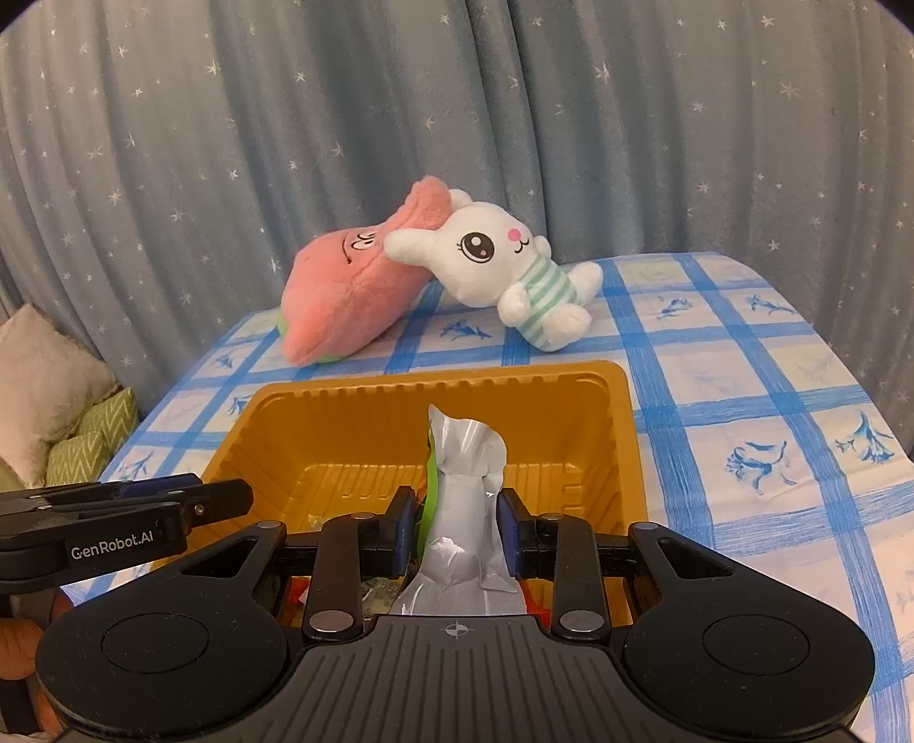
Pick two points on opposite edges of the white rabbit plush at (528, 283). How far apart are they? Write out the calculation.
Real size ~ 15.1 cm
Endpoints: (437, 229), (591, 320)
Size in pixels = sqrt((591 - 437)**2 + (320 - 229)**2) = 179 px
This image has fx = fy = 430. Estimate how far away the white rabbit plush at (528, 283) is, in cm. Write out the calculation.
Depth = focal length * real size / size in pixels = 430 * 15.1 / 179 = 36.3 cm
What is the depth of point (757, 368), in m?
0.306
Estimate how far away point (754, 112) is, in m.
0.403
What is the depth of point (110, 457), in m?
0.674
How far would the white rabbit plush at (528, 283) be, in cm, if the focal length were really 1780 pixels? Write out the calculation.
Depth = focal length * real size / size in pixels = 1780 * 15.1 / 179 = 150.2 cm
